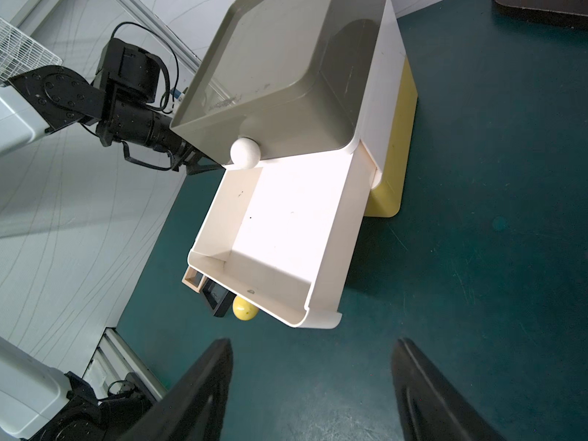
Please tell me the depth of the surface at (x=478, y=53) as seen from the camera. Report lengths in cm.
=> 33.6 cm
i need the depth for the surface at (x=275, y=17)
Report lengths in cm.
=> 24.9 cm
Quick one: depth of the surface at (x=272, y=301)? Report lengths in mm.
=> 259 mm
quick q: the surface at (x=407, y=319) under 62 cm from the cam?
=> yes
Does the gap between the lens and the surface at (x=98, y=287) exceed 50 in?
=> no
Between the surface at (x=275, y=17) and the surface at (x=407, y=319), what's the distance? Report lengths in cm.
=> 32.7 cm
